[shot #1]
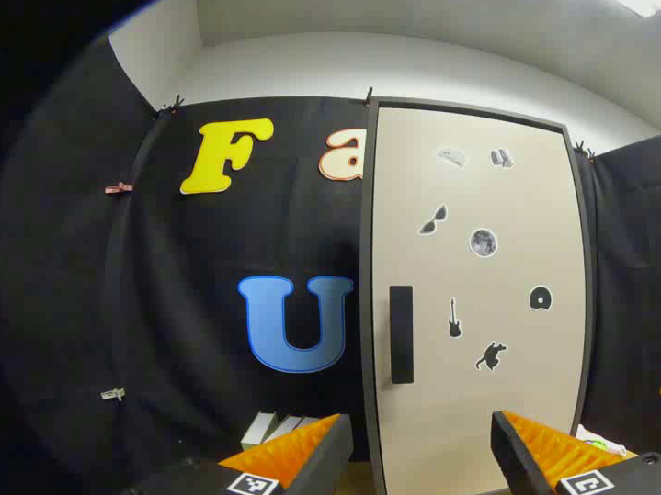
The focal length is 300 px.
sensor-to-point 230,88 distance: 98 cm
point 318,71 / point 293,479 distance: 122 cm
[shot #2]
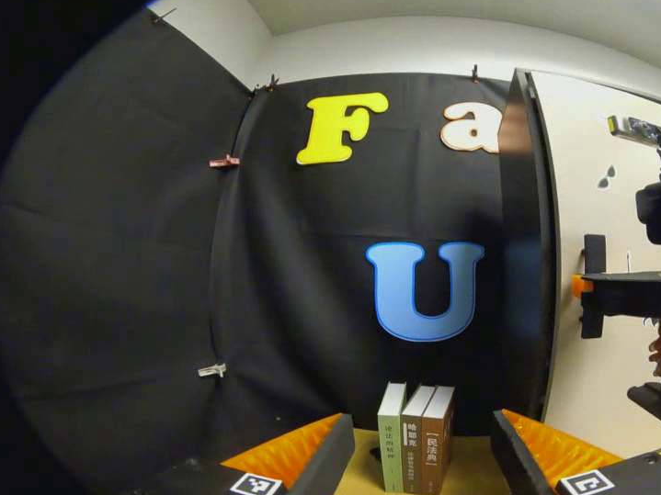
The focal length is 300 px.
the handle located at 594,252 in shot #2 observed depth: 29 cm
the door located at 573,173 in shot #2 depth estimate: 32 cm
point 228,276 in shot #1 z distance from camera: 68 cm
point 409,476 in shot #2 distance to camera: 41 cm
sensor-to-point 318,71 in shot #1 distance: 94 cm
